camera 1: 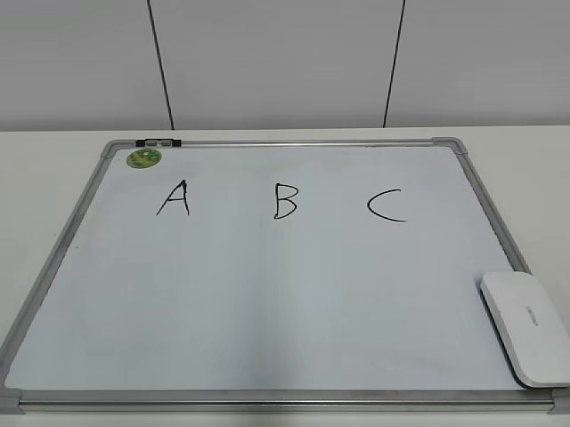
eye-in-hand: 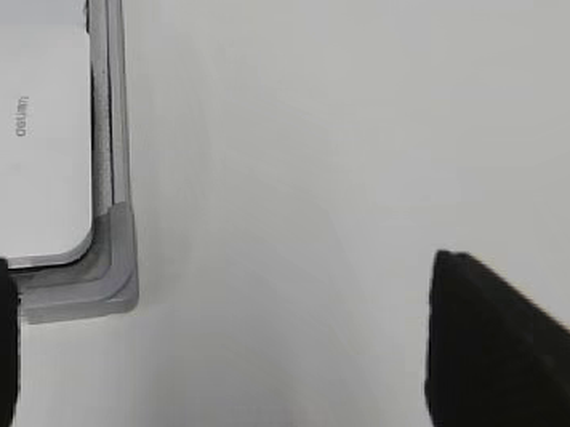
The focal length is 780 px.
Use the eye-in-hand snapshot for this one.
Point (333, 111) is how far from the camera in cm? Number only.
41.1

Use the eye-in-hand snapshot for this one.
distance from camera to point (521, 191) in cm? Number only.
39.5

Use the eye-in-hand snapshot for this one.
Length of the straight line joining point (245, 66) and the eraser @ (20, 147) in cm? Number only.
13.5

